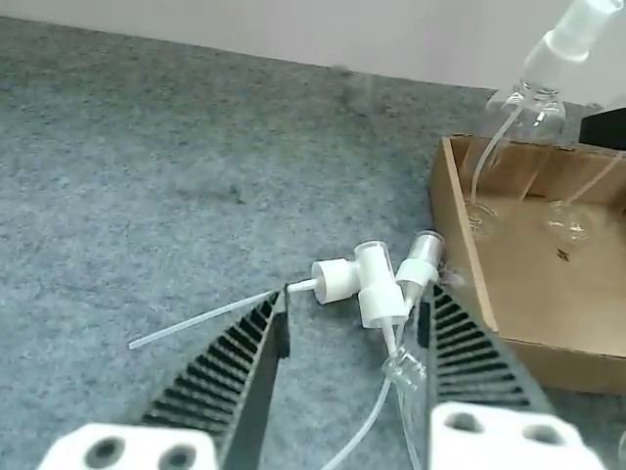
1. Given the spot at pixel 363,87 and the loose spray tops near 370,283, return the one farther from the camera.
the spot at pixel 363,87
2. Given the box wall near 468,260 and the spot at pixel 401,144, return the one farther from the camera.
the spot at pixel 401,144
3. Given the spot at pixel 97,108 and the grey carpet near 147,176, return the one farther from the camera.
the spot at pixel 97,108
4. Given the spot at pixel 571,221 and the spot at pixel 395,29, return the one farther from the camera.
the spot at pixel 395,29
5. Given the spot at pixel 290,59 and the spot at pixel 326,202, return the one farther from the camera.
the spot at pixel 290,59
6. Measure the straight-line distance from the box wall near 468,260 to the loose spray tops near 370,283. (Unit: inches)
2.0 in
